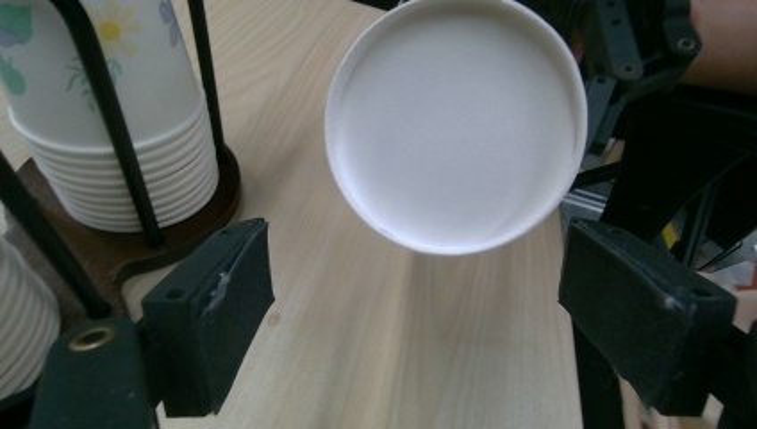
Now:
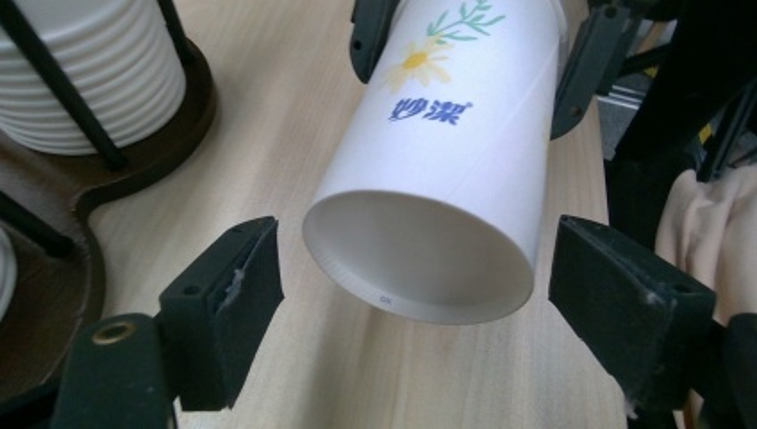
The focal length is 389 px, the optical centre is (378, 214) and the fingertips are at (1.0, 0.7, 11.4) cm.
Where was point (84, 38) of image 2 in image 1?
[159, 147]
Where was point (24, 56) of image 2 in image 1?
[119, 159]
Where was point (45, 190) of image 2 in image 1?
[92, 261]
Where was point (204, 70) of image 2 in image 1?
[234, 169]
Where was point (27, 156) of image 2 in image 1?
[82, 231]
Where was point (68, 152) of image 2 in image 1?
[117, 230]
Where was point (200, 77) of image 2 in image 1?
[231, 175]
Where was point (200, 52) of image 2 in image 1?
[232, 154]
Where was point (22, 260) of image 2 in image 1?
[65, 320]
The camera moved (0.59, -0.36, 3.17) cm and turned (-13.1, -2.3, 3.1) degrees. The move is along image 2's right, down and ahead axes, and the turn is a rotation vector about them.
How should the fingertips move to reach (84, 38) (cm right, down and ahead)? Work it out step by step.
In image 1: (159, 147)
Lens distortion: small
Without the rotation = (159, 147) rotated by (13.1, 2.3, -3.1) degrees = (160, 65)
Disparity in x = 160 - 84 = 76 px
Pixels from centre = 160 - 378 = -218 px
Depth = (focal length * move right - pixels from centre * move ahead) / disparity = (389 * 0.59 - (-218) * 3.17) / 76 = (229.51 - (-691.06)) / 76 = 920.57 / 76 = 12.1 cm
Right of the camera ~ -9.3 cm
Down from the camera ~ -5.6 cm
From the fingertips = (right, down, depth) - fingertips = (-9.3, -5.6, 12.1) - (1.0, 0.7, 11.4) = (-10.3, -6.3, 0.7) cm
Between the fingers? no
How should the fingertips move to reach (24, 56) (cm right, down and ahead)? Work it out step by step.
In image 1: (119, 159)
Lens distortion: small
Without the rotation = (119, 159) rotated by (13.1, 2.3, -3.1) degrees = (122, 81)
Disparity in x = 122 - 24 = 98 px
Pixels from centre = 122 - 378 = -256 px
Depth = (focal length * move right - pixels from centre * move ahead) / disparity = (389 * 0.59 - (-256) * 3.17) / 98 = (229.51 - (-811.52)) / 98 = 1041.03 / 98 = 10.6 cm
Right of the camera ~ -9.8 cm
Down from the camera ~ -4.4 cm
From the fingertips = (right, down, depth) - fingertips = (-9.8, -4.4, 10.6) - (1.0, 0.7, 11.4) = (-10.8, -5.1, -0.8) cm
Between the fingers? no
